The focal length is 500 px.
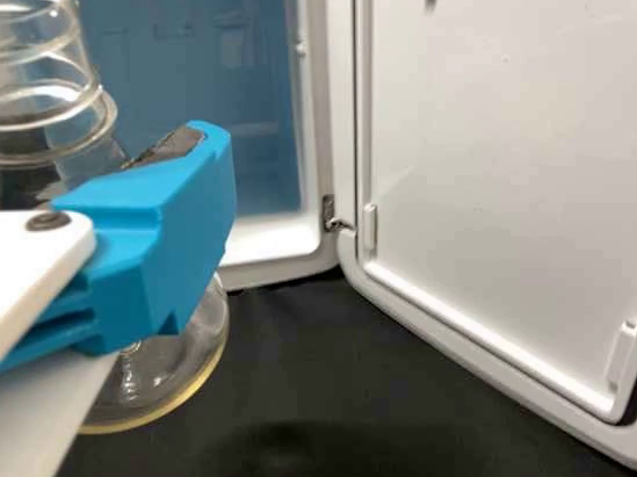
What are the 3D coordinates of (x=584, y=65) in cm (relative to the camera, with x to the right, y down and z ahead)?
(11.3, -7.4, 21.7)

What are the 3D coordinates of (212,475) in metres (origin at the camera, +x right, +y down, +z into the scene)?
(-0.059, 0.132, 0.282)

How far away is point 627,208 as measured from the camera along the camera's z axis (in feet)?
0.721

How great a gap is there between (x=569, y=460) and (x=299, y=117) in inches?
12.40

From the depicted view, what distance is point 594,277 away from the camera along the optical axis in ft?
0.795

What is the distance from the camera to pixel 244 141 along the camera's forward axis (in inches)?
22.41

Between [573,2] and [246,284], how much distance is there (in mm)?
309

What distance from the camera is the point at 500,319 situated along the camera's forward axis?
30.1 cm

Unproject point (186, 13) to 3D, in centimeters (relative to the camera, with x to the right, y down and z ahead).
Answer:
(-13.3, -22.7, 52.4)

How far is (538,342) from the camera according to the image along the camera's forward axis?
28.3 centimetres

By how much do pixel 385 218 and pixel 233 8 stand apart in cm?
30.9

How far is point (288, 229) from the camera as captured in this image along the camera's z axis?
0.465 meters

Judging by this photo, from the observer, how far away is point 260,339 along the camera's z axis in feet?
1.240

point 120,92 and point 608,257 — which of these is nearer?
point 608,257

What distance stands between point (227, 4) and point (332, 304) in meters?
0.332

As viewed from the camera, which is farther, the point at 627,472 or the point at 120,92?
the point at 120,92

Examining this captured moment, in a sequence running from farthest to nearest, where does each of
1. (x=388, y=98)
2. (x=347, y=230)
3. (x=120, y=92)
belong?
(x=120, y=92), (x=347, y=230), (x=388, y=98)

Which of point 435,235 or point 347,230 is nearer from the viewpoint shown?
point 435,235

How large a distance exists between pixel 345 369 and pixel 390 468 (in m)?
0.080

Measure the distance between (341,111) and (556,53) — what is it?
0.161 meters

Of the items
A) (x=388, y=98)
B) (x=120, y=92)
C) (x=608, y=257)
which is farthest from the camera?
(x=120, y=92)

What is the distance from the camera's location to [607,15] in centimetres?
20.4

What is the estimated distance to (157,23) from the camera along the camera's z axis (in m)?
0.522
